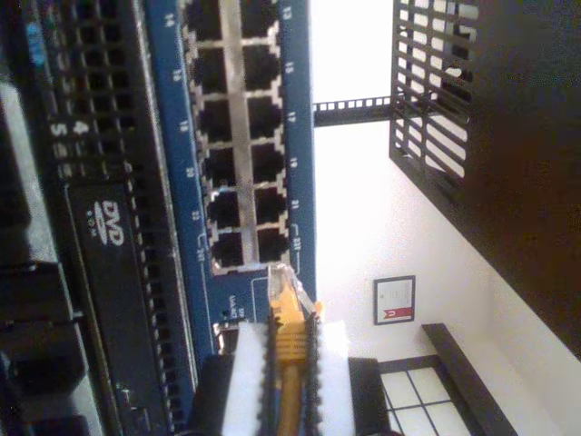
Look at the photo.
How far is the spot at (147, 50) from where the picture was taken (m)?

0.143 m

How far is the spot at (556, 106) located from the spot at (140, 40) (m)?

0.242 m

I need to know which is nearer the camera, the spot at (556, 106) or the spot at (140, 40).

The spot at (140, 40)

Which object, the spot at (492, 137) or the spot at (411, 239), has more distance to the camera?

The spot at (411, 239)

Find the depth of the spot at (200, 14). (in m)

0.147 m

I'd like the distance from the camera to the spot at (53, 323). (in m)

0.164 m

